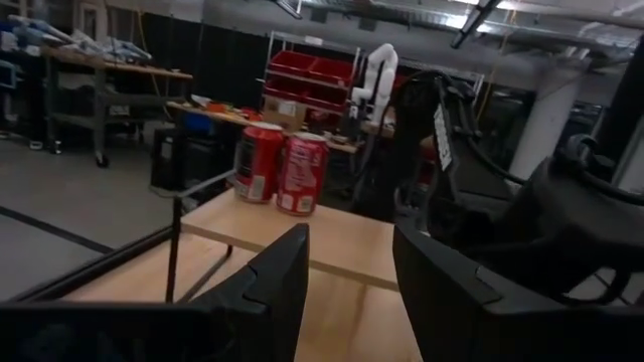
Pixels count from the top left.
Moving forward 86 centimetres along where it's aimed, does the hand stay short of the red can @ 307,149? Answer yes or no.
no
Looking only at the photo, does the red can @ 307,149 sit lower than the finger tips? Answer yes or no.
no
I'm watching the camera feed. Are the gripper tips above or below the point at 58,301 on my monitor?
above
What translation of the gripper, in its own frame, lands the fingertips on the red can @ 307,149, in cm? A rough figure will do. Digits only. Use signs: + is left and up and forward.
[+4, -6, +37]
